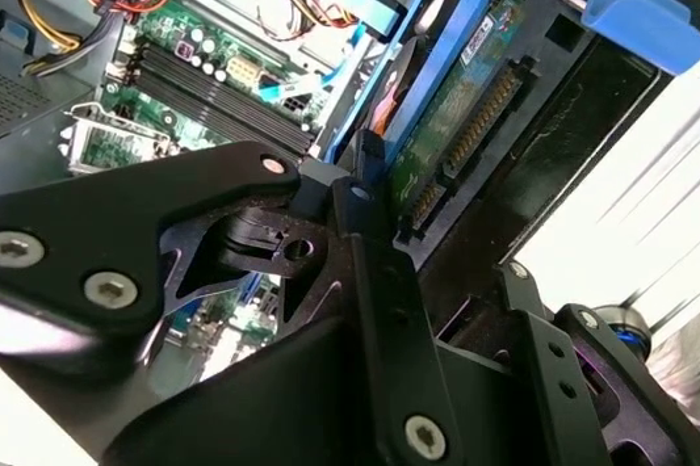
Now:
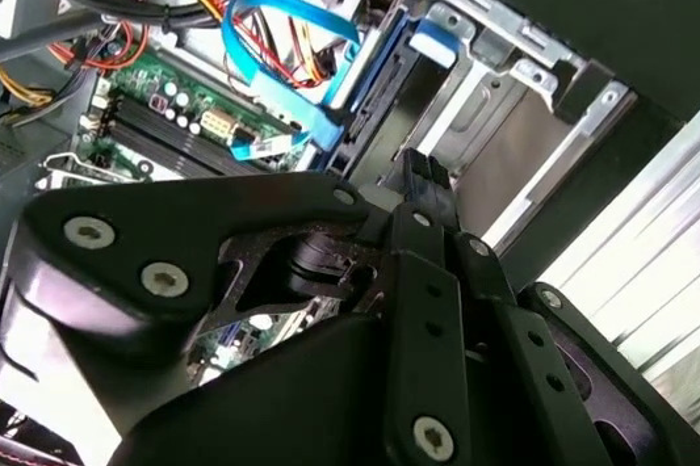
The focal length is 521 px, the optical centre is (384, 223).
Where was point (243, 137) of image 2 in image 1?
[269, 83]
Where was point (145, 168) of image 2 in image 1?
[168, 119]
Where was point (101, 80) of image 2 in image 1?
[127, 28]
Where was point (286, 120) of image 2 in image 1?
[310, 68]
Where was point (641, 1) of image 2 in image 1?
out of view
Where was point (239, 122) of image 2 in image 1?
[264, 70]
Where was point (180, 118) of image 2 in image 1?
[206, 65]
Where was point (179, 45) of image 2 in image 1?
out of view
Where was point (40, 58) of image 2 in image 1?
[64, 7]
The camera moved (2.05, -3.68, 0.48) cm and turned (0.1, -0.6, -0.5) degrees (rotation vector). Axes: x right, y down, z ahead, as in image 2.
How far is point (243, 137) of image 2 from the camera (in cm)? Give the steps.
Same point in image 1: (269, 83)
Lens distortion: small
With the camera's turn undone = (269, 83) rotated by (-0.1, 0.6, 0.5) degrees = (276, 83)
Shift in y = 83 - 137 = -54 px
Pixels from centre = 83 - 223 = -140 px
Depth = (focal length * move down - pixels from centre * move ahead) / shift = (521 * (-3.68) - (-140) * 0.48) / (-54) = (-1917.28 - (-67.2)) / (-54) = -1850.08 / (-54) = 34.3 cm
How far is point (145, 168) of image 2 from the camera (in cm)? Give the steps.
Same point in image 1: (168, 119)
Lens distortion: small
With the camera's turn undone = (168, 119) rotated by (-0.1, 0.6, 0.5) degrees = (175, 119)
Shift in y = 119 - 168 = -49 px
Pixels from centre = 119 - 223 = -104 px
Depth = (focal length * move down - pixels from centre * move ahead) / shift = (521 * (-3.68) - (-104) * 0.48) / (-49) = (-1917.28 - (-49.92)) / (-49) = -1867.36 / (-49) = 38.1 cm
